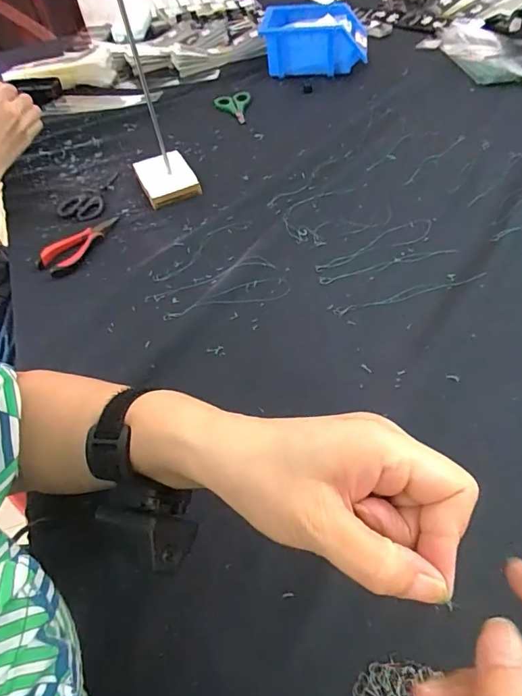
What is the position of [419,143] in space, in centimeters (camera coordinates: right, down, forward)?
(22.6, -29.1, 65.5)

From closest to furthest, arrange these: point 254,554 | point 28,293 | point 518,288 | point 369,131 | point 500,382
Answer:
1. point 254,554
2. point 500,382
3. point 518,288
4. point 28,293
5. point 369,131

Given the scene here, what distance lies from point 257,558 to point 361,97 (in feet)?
2.339

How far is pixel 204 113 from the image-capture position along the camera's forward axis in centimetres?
76.9

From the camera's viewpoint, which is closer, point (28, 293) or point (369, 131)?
point (28, 293)

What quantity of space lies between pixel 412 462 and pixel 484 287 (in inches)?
13.44

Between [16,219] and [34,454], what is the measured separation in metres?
0.421

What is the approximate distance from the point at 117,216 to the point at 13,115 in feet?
0.562

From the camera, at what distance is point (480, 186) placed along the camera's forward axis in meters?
0.579

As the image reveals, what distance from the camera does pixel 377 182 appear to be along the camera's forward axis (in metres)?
0.613

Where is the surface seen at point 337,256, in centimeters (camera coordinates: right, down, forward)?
(8.9, -10.6, 53.2)

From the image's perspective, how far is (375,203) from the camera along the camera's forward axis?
23.02 inches

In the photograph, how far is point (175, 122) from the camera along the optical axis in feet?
2.498

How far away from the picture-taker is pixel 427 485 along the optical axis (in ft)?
0.624

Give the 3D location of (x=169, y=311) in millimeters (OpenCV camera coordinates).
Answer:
(-98, -39, 498)

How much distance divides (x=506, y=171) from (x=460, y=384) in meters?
0.348

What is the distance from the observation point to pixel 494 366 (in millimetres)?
415

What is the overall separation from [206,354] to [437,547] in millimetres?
309

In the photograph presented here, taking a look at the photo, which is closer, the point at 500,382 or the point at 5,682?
the point at 5,682

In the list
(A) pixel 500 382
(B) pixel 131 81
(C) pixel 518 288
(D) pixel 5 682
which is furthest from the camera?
(B) pixel 131 81

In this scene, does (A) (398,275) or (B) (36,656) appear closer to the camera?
(B) (36,656)

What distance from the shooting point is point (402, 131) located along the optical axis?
0.677m

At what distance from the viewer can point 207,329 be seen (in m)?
0.471
